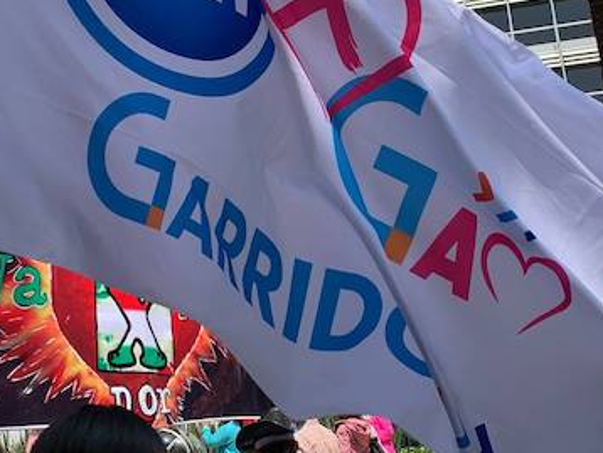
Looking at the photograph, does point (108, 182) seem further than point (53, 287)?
No

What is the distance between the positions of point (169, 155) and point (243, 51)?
48 cm

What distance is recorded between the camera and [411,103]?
10.2 ft

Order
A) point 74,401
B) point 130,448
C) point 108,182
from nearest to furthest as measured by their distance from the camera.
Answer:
1. point 130,448
2. point 108,182
3. point 74,401

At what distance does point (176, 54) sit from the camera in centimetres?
295

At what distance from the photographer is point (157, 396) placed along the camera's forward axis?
10.1m

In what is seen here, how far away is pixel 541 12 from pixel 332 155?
37.2 metres

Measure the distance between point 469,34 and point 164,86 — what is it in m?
1.23

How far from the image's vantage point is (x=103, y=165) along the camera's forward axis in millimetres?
2795

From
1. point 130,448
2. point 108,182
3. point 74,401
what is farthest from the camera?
point 74,401

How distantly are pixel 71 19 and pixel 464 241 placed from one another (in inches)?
56.9

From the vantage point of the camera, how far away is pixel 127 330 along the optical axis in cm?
997

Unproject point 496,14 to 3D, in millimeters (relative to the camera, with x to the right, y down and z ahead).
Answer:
(8095, -8879, 38495)

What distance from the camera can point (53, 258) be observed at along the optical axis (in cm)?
270

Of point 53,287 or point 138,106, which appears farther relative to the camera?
point 53,287

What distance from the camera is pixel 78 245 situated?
2.77 metres

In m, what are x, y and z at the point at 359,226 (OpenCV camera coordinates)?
(0.18, 0.00, 2.85)

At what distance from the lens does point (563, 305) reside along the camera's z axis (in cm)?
293

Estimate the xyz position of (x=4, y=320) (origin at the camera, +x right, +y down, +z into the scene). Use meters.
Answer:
(-2.87, 0.91, 8.73)

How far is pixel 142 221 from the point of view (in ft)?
9.27

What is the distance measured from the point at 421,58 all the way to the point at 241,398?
847 cm

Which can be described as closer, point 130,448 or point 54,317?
point 130,448

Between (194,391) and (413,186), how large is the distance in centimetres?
791
